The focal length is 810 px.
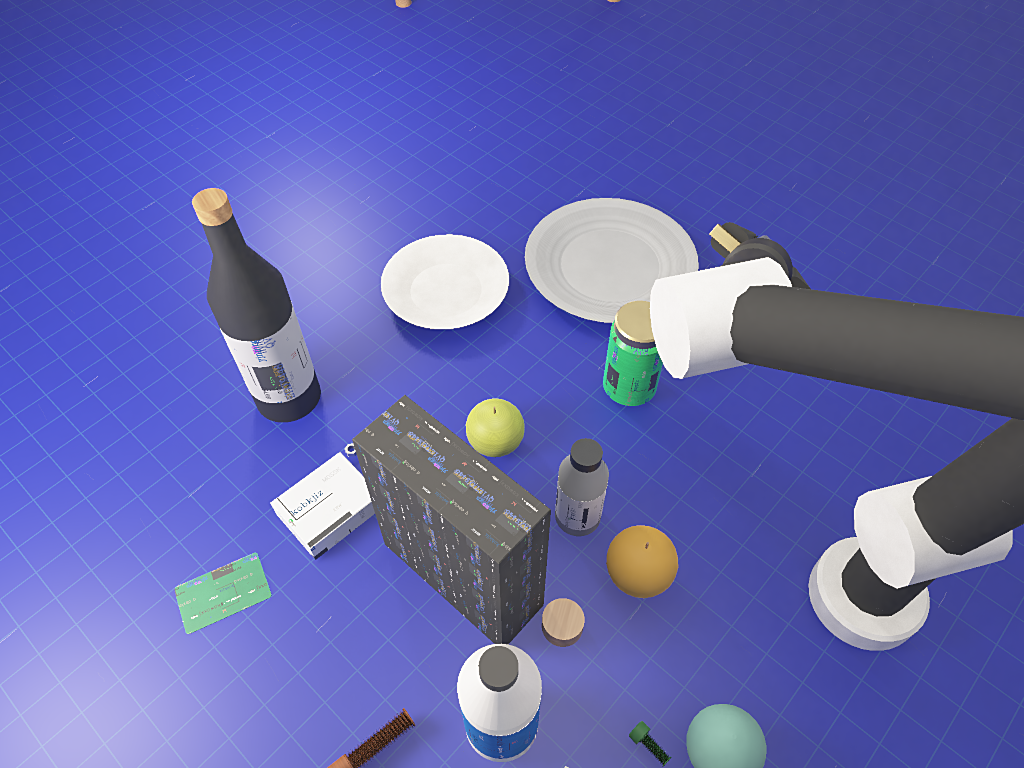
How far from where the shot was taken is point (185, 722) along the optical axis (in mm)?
738

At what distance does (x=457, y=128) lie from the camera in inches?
48.89

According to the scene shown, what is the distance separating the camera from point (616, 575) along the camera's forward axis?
2.541 feet

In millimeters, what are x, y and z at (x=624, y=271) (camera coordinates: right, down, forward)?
(148, -148, 1059)

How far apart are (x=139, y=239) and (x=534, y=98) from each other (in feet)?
2.07

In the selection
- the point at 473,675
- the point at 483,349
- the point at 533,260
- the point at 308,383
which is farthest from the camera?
the point at 533,260

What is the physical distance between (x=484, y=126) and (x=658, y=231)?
0.34m

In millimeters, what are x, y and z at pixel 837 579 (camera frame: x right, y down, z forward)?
(315, 189, 779)

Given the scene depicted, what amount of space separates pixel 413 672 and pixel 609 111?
0.90 metres

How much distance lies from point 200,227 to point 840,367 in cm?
89.3

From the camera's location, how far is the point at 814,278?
1.06m

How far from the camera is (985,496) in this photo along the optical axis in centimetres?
55.6

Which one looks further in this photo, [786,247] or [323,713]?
[786,247]

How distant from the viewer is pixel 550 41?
4.524 feet

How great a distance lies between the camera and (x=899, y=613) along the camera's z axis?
29.90 inches

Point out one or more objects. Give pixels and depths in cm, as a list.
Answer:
- plate (444, 281): 105.0 cm
- bolt (648, 742): 71.4 cm

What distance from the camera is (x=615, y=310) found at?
1.01 meters

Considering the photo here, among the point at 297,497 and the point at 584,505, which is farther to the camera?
the point at 297,497
